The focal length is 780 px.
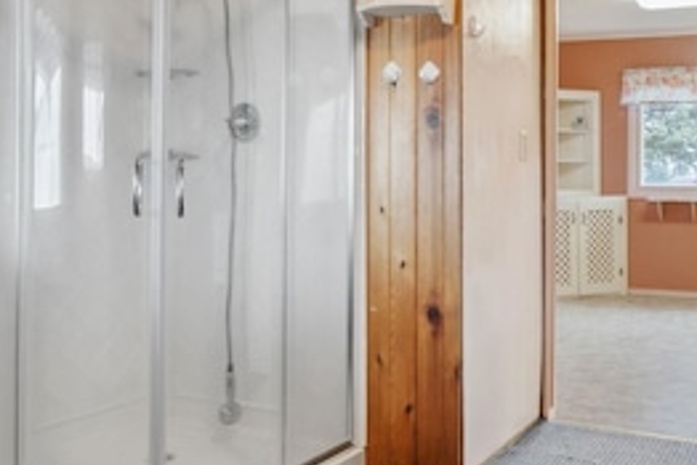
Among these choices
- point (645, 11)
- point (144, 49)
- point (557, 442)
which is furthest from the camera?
point (645, 11)

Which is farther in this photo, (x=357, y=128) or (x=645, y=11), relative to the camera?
(x=645, y=11)

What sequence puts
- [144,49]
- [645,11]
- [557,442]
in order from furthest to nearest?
[645,11] > [557,442] > [144,49]

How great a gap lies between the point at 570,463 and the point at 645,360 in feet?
5.59

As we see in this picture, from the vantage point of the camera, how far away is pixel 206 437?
8.18 feet

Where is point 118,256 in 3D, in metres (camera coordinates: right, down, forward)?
(-0.65, 0.06, 2.43)

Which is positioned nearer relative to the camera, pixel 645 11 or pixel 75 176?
pixel 75 176

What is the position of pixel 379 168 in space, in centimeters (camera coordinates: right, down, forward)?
(12, -22, 270)

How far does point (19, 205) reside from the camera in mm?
2398

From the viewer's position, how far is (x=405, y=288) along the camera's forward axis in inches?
105

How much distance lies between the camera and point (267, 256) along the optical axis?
2658 mm

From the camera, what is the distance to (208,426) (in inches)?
98.9

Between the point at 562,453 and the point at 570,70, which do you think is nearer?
the point at 562,453

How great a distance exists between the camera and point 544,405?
3.18m

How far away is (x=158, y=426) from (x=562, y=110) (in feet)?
17.1

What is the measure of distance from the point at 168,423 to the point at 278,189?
80 cm

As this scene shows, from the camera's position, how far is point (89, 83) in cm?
243

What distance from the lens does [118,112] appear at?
2.41 m

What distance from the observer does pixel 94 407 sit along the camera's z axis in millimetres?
2482

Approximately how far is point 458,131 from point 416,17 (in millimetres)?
413

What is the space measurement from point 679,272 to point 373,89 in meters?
4.54

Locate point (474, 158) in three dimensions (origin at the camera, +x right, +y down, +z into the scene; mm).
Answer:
(438, -255, 2605)

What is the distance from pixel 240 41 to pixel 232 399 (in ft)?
3.81
